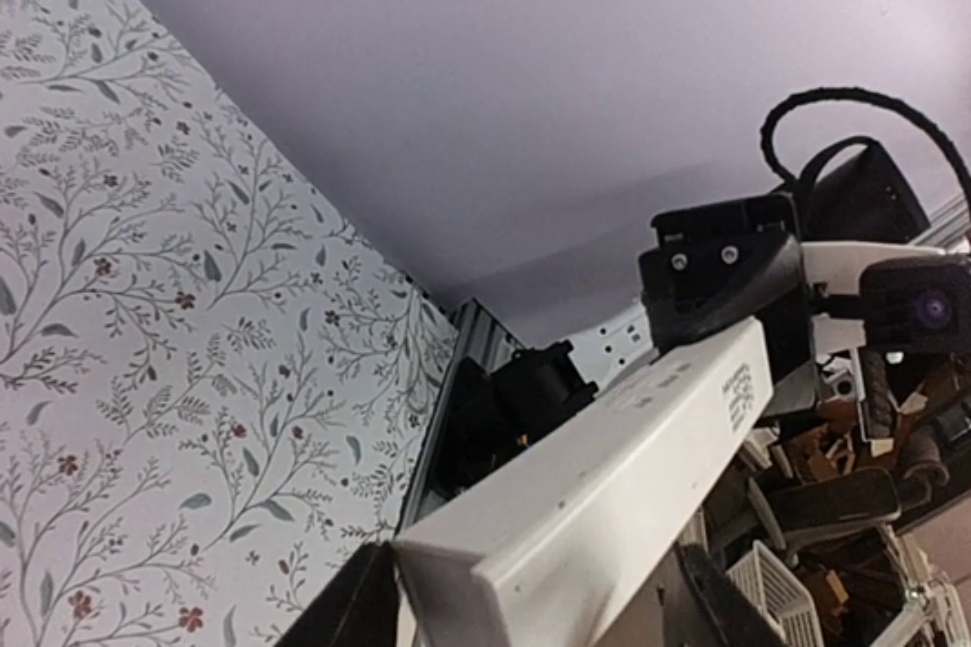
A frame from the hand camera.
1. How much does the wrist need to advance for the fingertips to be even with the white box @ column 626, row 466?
0.021 meters along the approach axis.
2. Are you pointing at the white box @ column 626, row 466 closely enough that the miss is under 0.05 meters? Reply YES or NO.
YES
